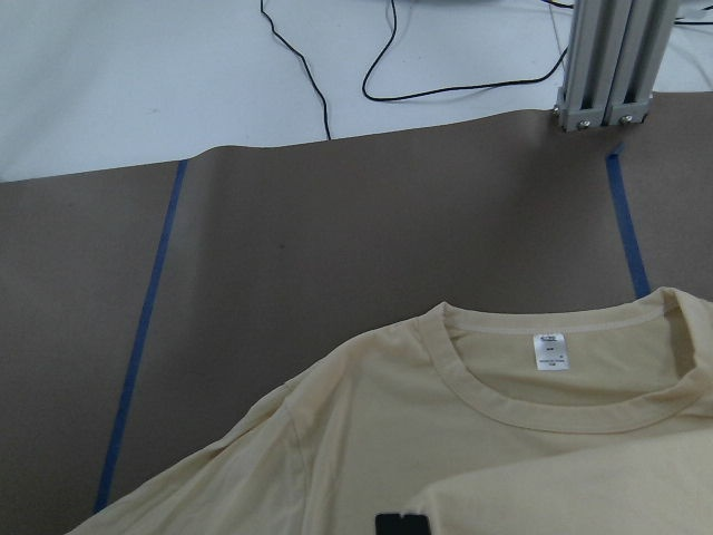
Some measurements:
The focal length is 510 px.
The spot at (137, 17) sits 883 mm from the camera.
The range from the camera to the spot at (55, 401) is 431 mm.
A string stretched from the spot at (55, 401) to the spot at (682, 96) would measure 585 mm.
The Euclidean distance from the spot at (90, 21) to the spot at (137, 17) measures 100 mm.
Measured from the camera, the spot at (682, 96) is 430 mm away.
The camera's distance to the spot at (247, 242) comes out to 465 mm.
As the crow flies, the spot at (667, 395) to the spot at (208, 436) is 318 mm.
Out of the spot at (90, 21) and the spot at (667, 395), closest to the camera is the spot at (667, 395).
